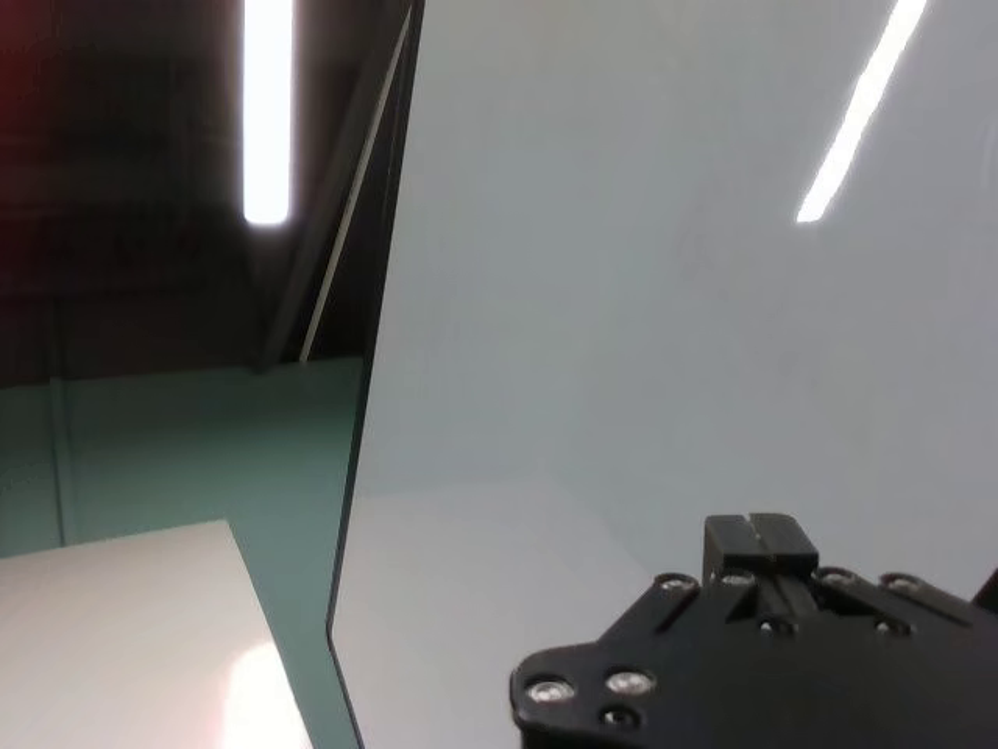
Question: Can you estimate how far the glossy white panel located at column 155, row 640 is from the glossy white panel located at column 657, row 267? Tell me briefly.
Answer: 1460 millimeters

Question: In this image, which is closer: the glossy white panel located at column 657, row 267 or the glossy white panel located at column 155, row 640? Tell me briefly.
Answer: The glossy white panel located at column 657, row 267, by the look of it.

